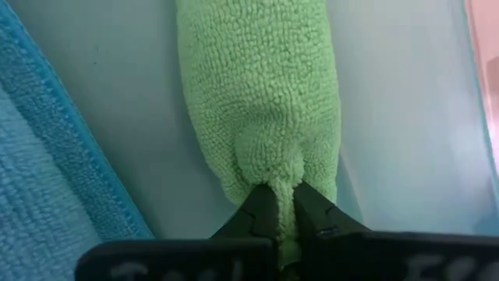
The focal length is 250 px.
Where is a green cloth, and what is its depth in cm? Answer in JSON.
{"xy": [259, 70], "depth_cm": 9.6}
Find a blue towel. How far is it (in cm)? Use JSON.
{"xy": [68, 210], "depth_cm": 9.5}
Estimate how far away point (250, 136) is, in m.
0.10
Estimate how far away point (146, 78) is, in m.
0.11
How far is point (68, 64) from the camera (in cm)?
9.9
